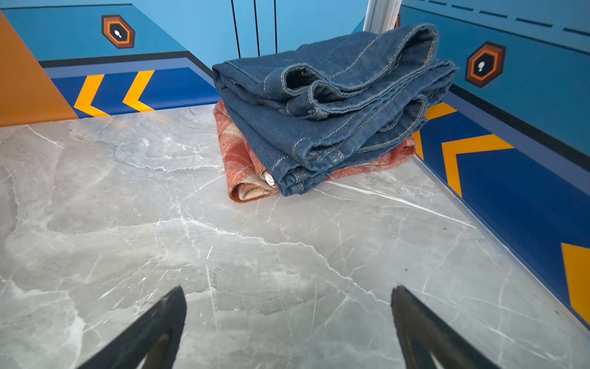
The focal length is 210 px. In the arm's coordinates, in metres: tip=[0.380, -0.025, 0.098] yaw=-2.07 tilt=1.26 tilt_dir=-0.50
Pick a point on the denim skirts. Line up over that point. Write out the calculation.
Denim skirts: pixel (322, 105)
Going straight down, the gripper lands at: (286, 339)
Offset right in the picture ~ 0.033 m
Offset up in the picture ~ 0.136 m
Picture right, in the arm's axes = (cos(yaw), sin(yaw)) = (cos(-2.07), sin(-2.07)) = (-0.479, -0.878)
Picture up, in the arm's axes = (-sin(yaw), cos(yaw)) = (0.878, -0.479)
Move = offset right * picture right + offset up * picture up = 0.033 * (-0.479, -0.878) + 0.136 * (0.878, -0.479) = (0.104, -0.094) m
Target = tip + move = (0.380, -0.025) + (0.104, -0.094) = (0.484, -0.119) m
Distance to move = sqrt(0.104**2 + (-0.094)**2) = 0.140 m
Lined up before the move (within 0.02 m)? 0.140 >= 0.02, so no
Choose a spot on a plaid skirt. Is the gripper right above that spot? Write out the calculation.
Plaid skirt: pixel (243, 169)
Going straight down, the gripper lands at: (286, 339)
Offset right in the picture ~ -0.048 m
Offset up in the picture ~ 0.142 m
Picture right, in the arm's axes = (cos(yaw), sin(yaw)) = (cos(-2.07), sin(-2.07)) = (-0.479, -0.878)
Picture up, in the arm's axes = (-sin(yaw), cos(yaw)) = (0.878, -0.479)
Move = offset right * picture right + offset up * picture up = -0.048 * (-0.479, -0.878) + 0.142 * (0.878, -0.479) = (0.148, -0.026) m
Target = tip + move = (0.380, -0.025) + (0.148, -0.026) = (0.528, -0.051) m
Distance to move = sqrt(0.148**2 + (-0.026)**2) = 0.150 m
Lined up (within 0.02 m)? 0.150 >= 0.02, so no
